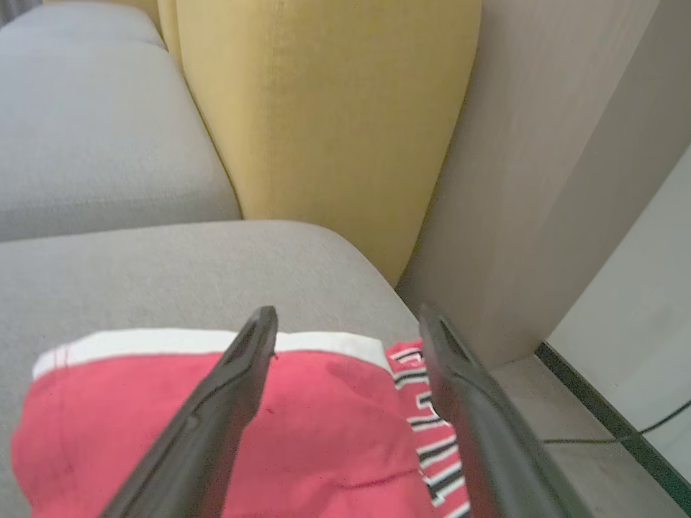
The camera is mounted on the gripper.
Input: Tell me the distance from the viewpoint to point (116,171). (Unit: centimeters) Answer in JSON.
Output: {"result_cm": 48.1}
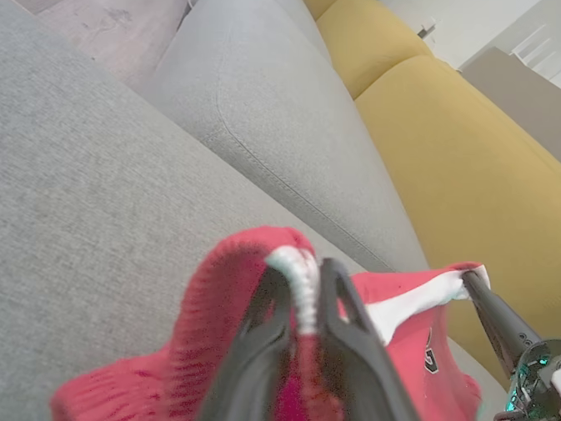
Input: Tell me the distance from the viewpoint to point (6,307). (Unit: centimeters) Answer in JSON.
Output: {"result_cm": 12.9}
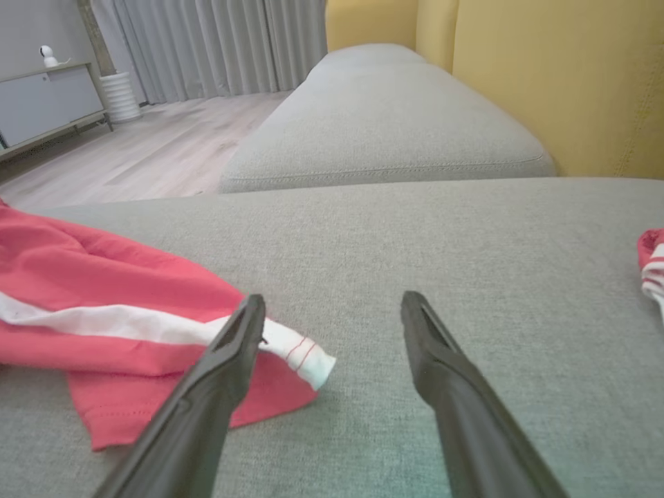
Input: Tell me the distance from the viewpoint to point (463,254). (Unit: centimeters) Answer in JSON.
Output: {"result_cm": 23.7}
